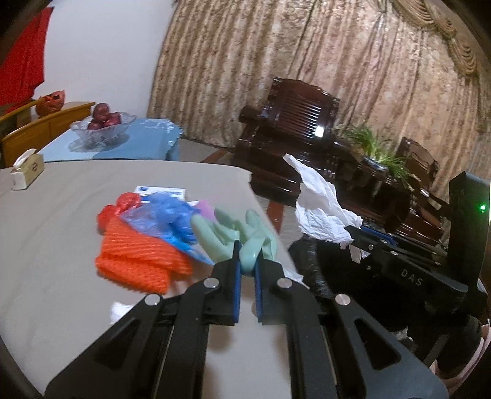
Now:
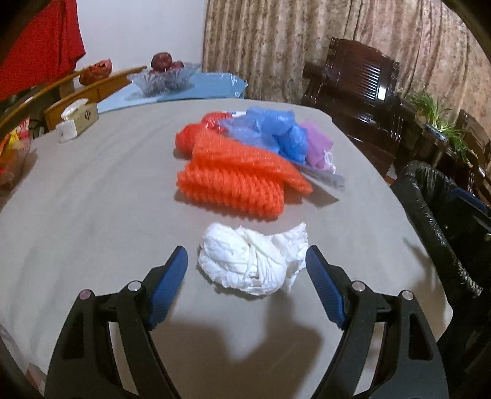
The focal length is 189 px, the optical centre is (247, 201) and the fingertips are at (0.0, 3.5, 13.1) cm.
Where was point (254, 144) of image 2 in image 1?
[150, 232]
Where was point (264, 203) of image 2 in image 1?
[151, 285]
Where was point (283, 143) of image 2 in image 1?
[176, 226]
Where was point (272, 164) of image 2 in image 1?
[156, 257]
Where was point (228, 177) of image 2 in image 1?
[125, 267]
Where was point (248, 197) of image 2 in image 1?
[139, 282]
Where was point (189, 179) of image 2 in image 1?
[101, 265]
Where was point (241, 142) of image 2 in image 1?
[139, 233]
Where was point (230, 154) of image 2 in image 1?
[125, 251]
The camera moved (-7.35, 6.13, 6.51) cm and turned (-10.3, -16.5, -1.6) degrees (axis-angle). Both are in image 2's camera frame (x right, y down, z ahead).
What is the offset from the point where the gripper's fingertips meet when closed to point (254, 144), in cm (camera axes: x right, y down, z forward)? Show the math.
Match in image 1: (150, 232)
Lens distortion: too large to triangulate
Estimated depth ~ 21.1 cm
Right of the camera ~ 0.9 cm
Down from the camera ~ -6.6 cm
Offset = (right, down, depth) - fingertips = (0.9, -6.6, 21.1) - (0.0, 3.5, 13.1) = (0.9, -10.1, 8.0) cm
Is that point where the fingertips would close? no
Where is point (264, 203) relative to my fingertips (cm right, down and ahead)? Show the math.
Match in image 1: (151, 285)
Lens distortion: too large to triangulate
Estimated depth ~ 17.3 cm
Right of the camera = (x - centre x) * depth / focal length = (264 - 247) * 17.3 / 189 = 1.6 cm
Down from the camera = (y - centre y) * depth / focal length = (203 - 201) * 17.3 / 189 = 0.2 cm
Offset = (right, down, depth) - fingertips = (1.6, 0.2, 17.3) - (0.0, 3.5, 13.1) = (1.6, -3.3, 4.2) cm
Is that point where the fingertips would close? no
